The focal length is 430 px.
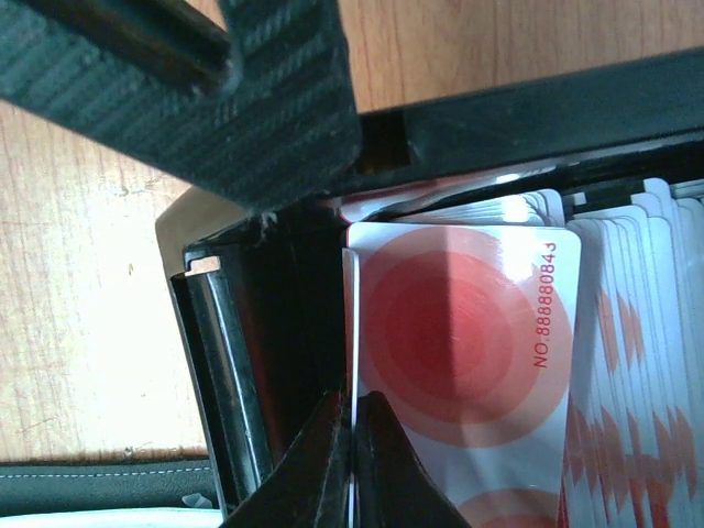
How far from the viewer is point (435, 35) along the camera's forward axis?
12.6 cm

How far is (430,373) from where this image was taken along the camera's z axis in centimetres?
9.6

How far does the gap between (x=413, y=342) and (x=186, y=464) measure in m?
0.092

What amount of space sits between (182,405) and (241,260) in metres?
0.071

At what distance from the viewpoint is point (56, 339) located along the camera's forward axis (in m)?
0.142

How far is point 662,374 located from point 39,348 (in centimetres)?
18.3

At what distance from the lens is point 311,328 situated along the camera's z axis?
0.392 ft

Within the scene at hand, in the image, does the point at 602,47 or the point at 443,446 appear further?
the point at 602,47

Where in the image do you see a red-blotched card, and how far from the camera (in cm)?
[468,342], 9.4 cm

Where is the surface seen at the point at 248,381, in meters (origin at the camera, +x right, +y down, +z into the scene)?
(-0.023, 0.026, 0.094)

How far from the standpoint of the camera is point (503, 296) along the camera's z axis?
90 millimetres

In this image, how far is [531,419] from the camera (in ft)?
0.306

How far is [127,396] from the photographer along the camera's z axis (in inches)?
5.56

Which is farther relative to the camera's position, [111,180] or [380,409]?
[111,180]

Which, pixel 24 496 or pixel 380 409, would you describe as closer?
pixel 380 409

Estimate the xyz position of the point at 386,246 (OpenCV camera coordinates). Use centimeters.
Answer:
(0.7, -0.3, 9.2)

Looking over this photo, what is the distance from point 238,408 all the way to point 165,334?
5.6 centimetres

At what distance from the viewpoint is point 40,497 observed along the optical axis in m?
0.140
